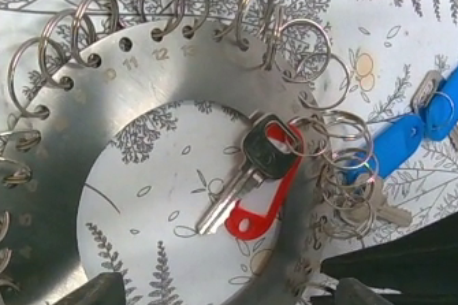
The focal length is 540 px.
the red-tagged key at pixel [248, 224] separation from fingertips: 2.8 inches.
measured fingertip distance to the blue-tagged key at pixel [454, 97]: 6.8 inches.
